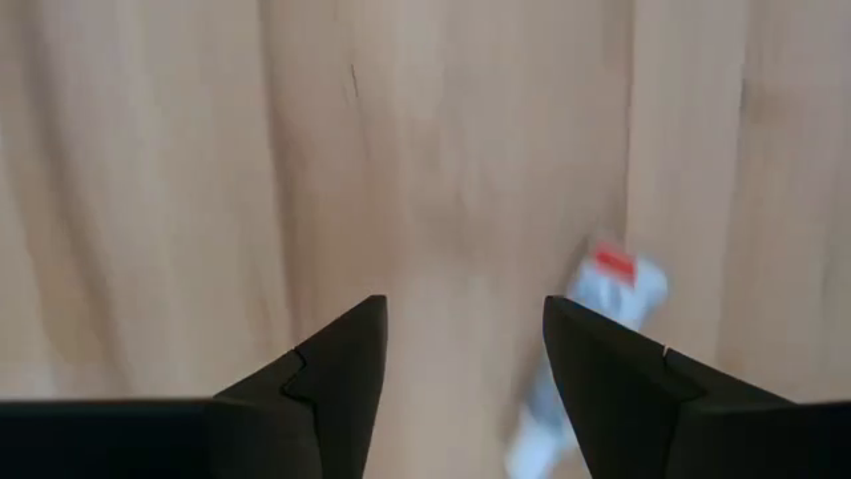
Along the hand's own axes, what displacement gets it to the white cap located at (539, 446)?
Right 3.3 centimetres, down 7.8 centimetres, forward 3.6 centimetres
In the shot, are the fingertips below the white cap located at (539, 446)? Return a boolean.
False
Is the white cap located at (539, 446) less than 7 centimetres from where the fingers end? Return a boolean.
False
